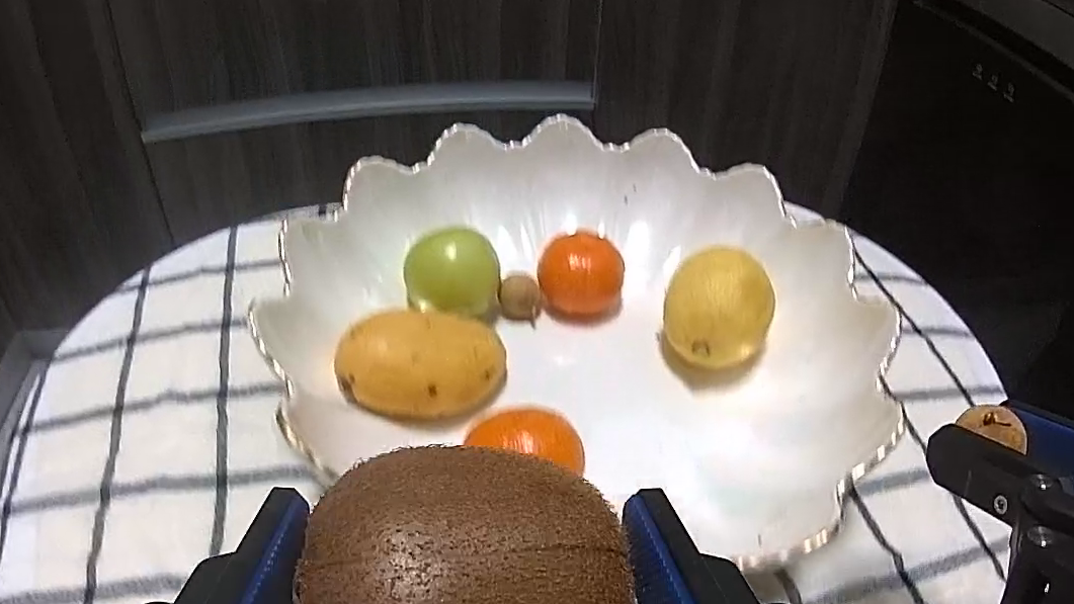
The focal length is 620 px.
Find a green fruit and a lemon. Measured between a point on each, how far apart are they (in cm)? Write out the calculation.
Green fruit: pixel (452, 270), depth ~ 29.8 cm
Lemon: pixel (717, 303), depth ~ 26.6 cm
Offset across the image ~ 12.1 cm
Depth offset = 29.8 - 26.6 = 3.2 cm
Total distance = sqrt(offset across the image**2 + depth offset**2) = sqrt(12.1**2 + 3.2**2) = 12.5 cm
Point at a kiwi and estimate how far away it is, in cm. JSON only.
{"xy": [464, 581], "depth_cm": 8.7}
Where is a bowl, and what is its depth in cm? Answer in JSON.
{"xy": [756, 453], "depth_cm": 25.7}
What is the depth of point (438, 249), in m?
0.300
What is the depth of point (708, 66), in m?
0.697
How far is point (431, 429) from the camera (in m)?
0.276
